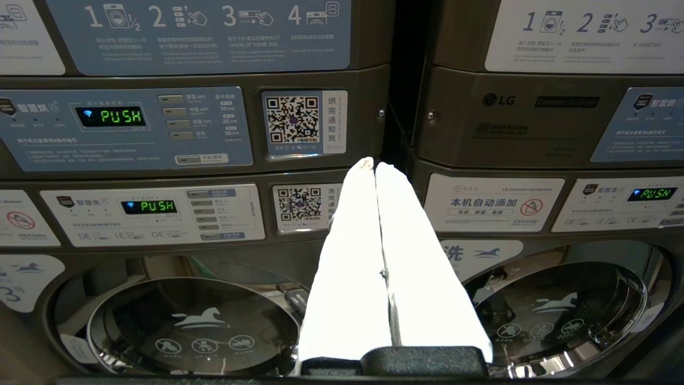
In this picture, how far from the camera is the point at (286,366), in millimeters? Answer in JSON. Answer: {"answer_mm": 809}
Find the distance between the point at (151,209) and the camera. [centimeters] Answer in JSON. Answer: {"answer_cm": 48.6}
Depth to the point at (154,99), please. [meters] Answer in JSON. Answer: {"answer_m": 0.388}
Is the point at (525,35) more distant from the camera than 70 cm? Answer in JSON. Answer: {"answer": false}
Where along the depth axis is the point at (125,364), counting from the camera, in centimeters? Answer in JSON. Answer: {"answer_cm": 74.7}
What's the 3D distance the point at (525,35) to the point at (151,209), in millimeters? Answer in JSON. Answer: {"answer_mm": 512}
